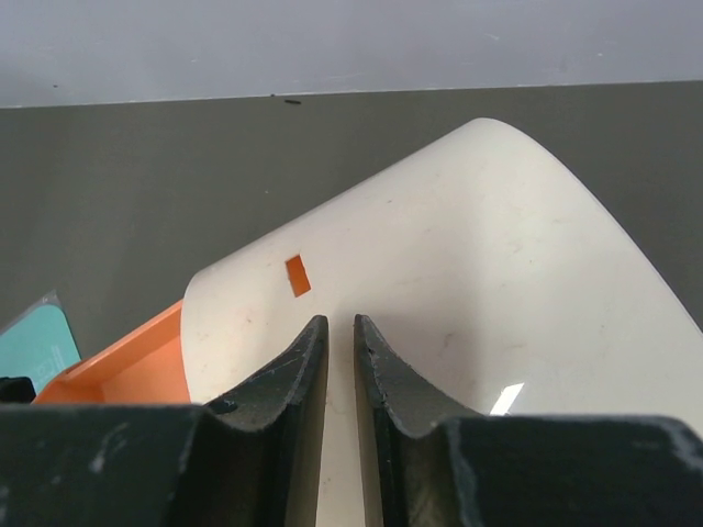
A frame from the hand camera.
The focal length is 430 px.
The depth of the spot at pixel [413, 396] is 8.1 centimeters.
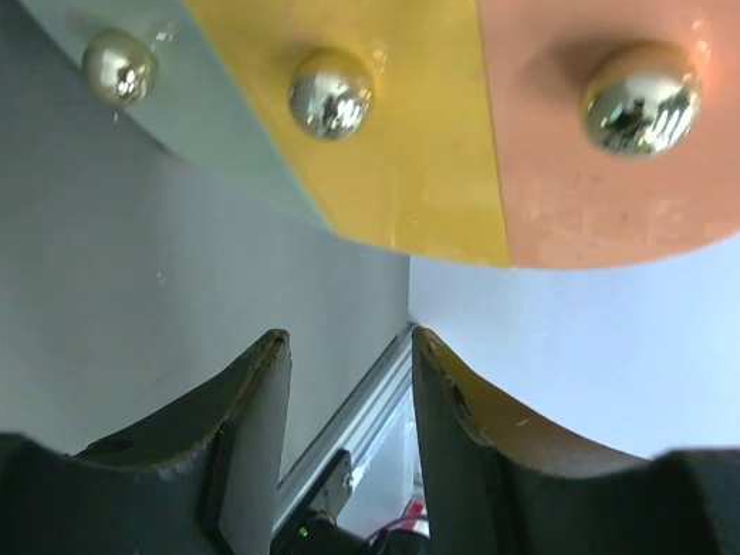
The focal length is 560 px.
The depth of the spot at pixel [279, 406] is 12.6 centimeters.
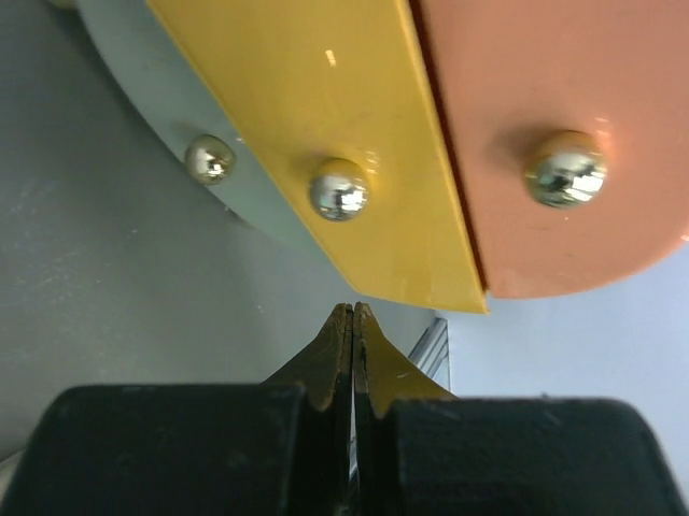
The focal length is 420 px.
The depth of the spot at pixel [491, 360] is 73.2 centimeters.
